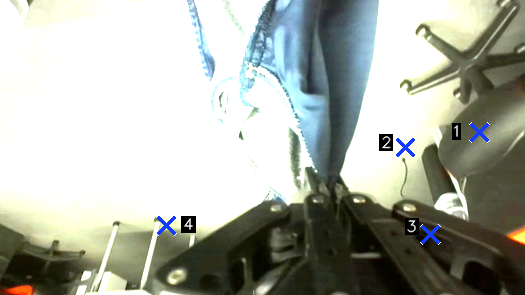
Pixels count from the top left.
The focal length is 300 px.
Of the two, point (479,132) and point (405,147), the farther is point (405,147).
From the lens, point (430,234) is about 0.4 feet away.
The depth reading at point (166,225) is 10.4 feet.
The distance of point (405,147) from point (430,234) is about 7.3 feet.
